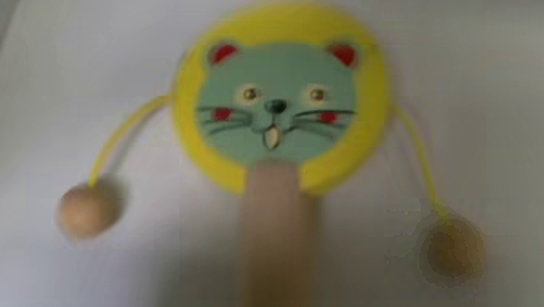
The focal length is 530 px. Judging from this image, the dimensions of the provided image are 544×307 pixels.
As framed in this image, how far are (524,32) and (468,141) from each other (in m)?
0.038

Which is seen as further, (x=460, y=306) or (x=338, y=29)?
(x=338, y=29)

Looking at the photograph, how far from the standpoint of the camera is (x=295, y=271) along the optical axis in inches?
4.91

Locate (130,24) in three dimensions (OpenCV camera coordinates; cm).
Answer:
(-4.1, -3.7, 15.4)

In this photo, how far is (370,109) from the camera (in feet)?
0.453

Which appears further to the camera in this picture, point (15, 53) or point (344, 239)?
point (15, 53)

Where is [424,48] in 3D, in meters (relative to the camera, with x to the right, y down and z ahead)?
(0.043, -0.029, 0.148)

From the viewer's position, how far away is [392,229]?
0.428 feet

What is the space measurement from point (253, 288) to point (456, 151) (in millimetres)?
64

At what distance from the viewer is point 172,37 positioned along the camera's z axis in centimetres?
15.2

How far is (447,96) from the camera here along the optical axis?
0.143 metres

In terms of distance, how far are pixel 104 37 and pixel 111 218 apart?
2.12 inches

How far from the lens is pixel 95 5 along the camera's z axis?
0.515 feet

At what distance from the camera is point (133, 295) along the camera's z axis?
0.127 m

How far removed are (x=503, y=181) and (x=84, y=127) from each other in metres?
0.112

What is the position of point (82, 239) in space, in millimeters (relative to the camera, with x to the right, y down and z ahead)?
(-48, 22, 132)

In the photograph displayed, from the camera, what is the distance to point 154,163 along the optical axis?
0.139 metres

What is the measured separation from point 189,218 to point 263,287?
0.026 meters

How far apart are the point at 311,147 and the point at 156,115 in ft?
0.143

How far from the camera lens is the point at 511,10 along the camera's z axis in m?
0.152
